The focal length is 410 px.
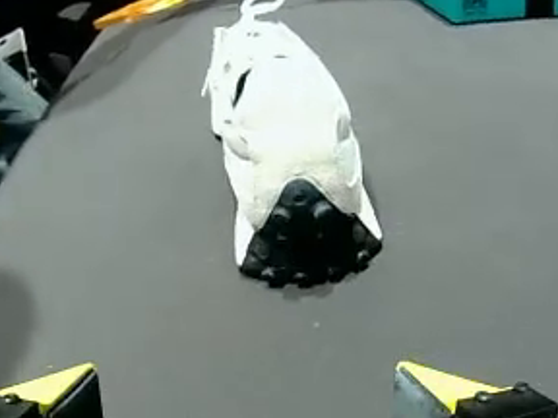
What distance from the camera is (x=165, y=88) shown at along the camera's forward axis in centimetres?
50.2

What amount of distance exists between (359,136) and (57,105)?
490mm

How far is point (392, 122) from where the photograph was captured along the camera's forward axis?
1.140ft

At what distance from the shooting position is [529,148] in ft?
0.950

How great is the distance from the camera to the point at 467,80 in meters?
0.377

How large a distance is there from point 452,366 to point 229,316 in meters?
0.131

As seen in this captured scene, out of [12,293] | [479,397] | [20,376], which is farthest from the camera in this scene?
[12,293]

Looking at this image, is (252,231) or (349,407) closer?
(349,407)

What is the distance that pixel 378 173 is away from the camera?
0.303 metres

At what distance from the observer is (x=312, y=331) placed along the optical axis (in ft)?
0.724

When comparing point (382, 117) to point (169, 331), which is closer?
point (169, 331)

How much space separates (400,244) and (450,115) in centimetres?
15.8

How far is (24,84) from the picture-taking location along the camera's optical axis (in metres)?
1.366

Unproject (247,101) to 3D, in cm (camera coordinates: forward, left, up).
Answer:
(18.9, 1.5, 5.1)

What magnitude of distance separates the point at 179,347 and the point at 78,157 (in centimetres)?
29.6

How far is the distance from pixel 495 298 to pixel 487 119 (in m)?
0.186

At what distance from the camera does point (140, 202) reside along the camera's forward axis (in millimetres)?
339

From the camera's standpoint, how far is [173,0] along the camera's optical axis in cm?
86.7

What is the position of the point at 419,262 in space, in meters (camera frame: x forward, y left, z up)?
(0.239, -0.086, -0.032)

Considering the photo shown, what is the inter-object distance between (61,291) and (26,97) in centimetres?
144.7

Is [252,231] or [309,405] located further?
[252,231]

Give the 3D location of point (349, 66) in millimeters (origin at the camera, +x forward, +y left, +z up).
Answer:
(439, -81, 160)

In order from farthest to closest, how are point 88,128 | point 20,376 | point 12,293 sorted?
1. point 88,128
2. point 12,293
3. point 20,376
